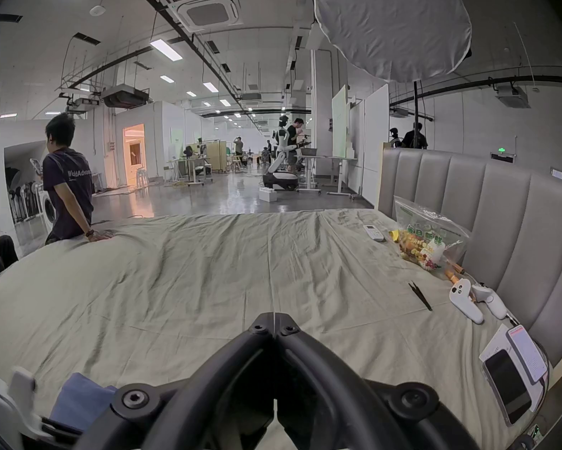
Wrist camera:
Input: How far back from the lens is the spot at (173, 129)? Tell me briefly.
Output: That's 616.8 cm.
Input: Estimate, in the real 3D scene, the distance from the spot at (249, 358) to the spot at (330, 265). Tell me briefly.
Output: Somewhere around 51.5 cm.
Input: Pick the farther one: the spot at (180, 246) or the spot at (249, 358). Tell me briefly.
Output: Probably the spot at (180, 246).
Input: Checking: how far is the spot at (287, 262) from my camera right now? Tell me briefly.
Output: The camera is 57.5 cm from the spot at (287, 262).
Input: Depth-wise, how much farther is the spot at (247, 170) than the spot at (318, 107)? Tell me briefly.
Output: 153.0 cm farther.
Input: Is the spot at (330, 265) more than 100 cm from where the picture was taken?
Output: No.
